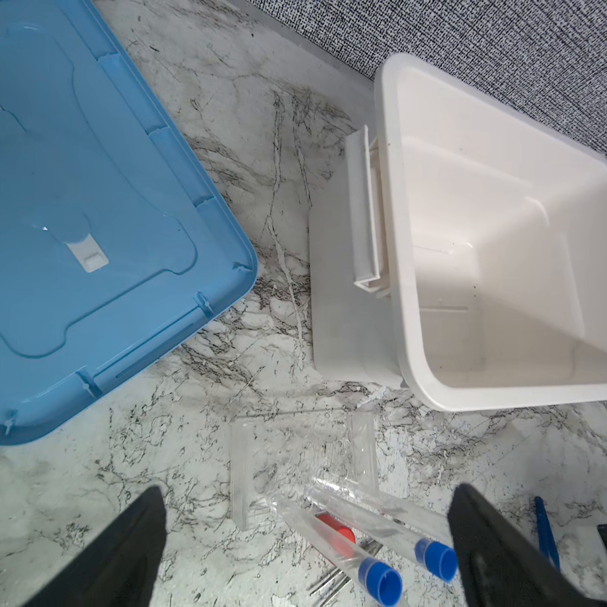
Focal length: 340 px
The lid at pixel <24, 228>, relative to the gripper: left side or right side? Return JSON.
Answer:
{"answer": "left"}
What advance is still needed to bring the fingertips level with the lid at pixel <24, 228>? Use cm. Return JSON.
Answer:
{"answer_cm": 20.2}
